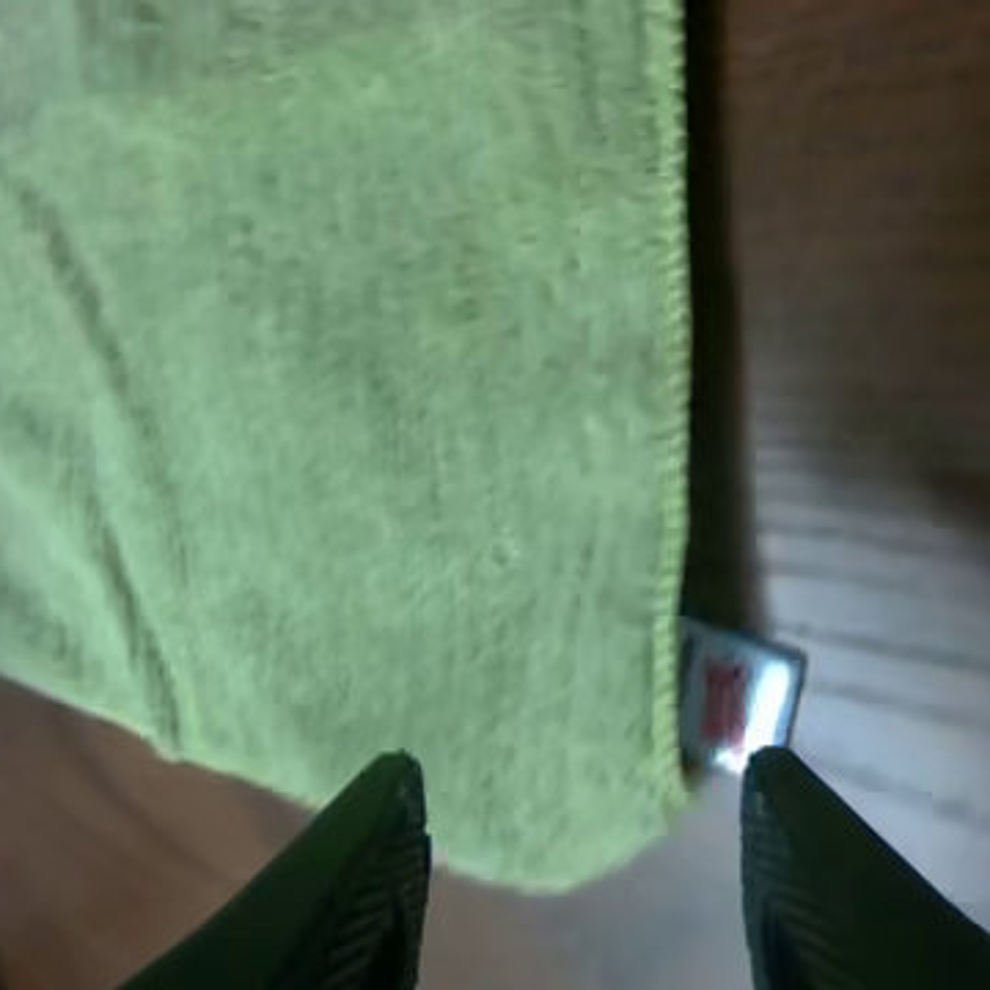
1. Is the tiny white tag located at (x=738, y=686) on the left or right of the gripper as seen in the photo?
right
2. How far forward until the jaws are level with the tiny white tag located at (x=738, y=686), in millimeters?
43
